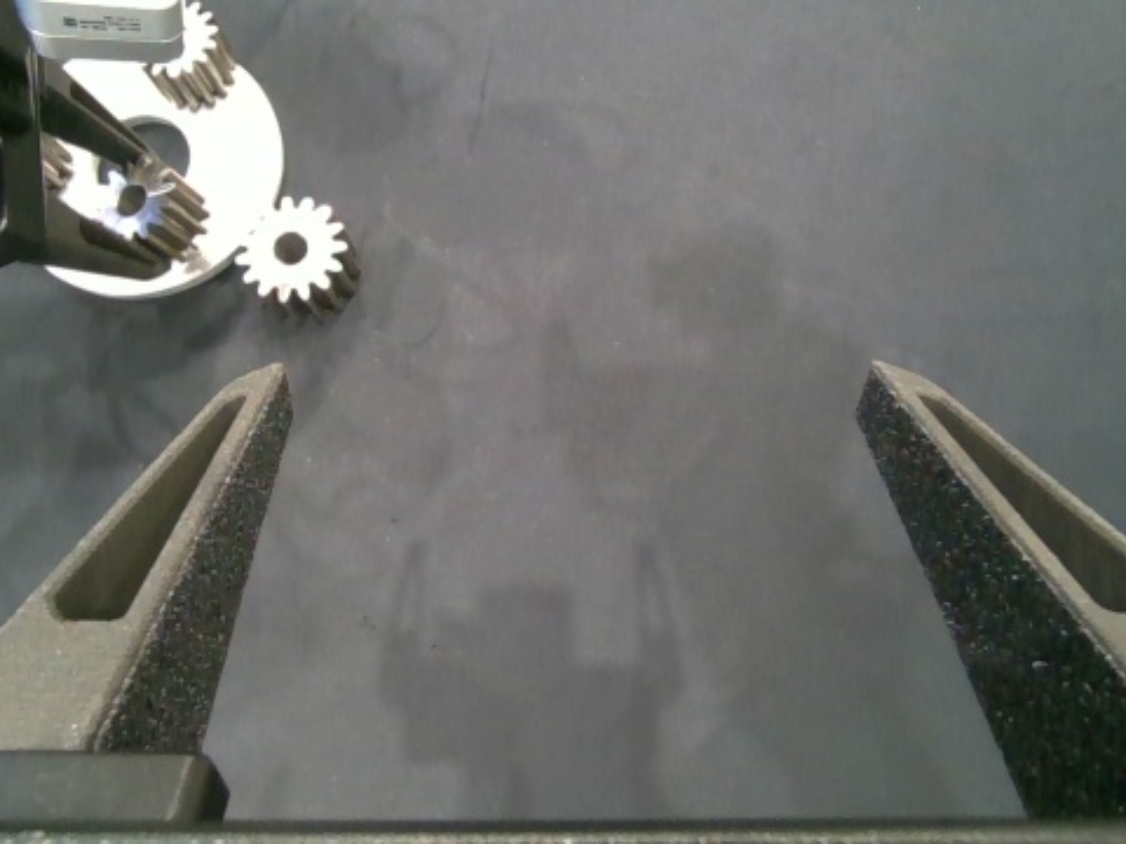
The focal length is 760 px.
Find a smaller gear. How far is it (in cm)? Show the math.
Location: (299, 259)
Opposite edges: (262, 218), (346, 303)
Apparent size = √((346 - 262)² + (303 - 218)²) = 120 px
Physical size ≈ 5.4 cm
Distance from the camera = focal length · physical size / apparent size = 760 · 5.4 / 120 = 34.2 cm
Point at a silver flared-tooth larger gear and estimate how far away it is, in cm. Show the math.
Location: (153, 212)
Opposite edges: (139, 239), (172, 172)
Apparent size = √((172 - 139)² + (239 - 172)²) = 75 px
Physical size ≈ 3.4 cm
Distance from the camera = focal length · physical size / apparent size = 760 · 3.4 / 75 = 34.5 cm
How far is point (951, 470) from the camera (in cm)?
9.8
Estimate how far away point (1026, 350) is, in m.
0.359
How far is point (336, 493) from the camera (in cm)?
35.3
